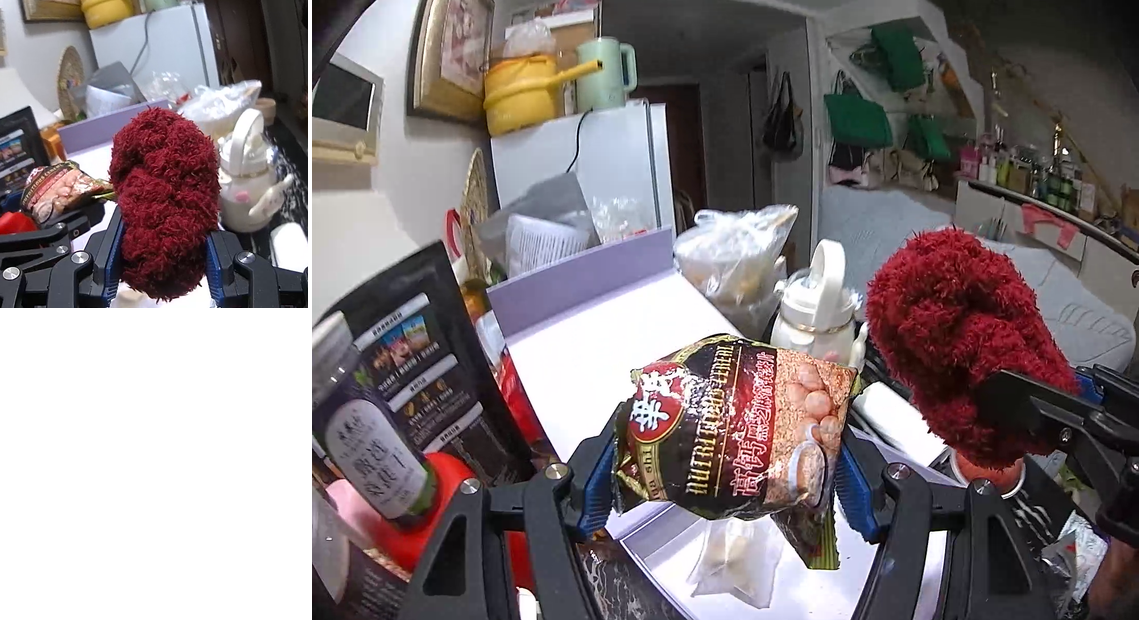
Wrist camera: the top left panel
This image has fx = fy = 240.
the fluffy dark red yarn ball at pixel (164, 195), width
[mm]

45

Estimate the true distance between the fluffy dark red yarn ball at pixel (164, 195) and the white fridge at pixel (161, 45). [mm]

941

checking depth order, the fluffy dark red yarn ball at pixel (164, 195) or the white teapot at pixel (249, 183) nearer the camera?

fluffy dark red yarn ball

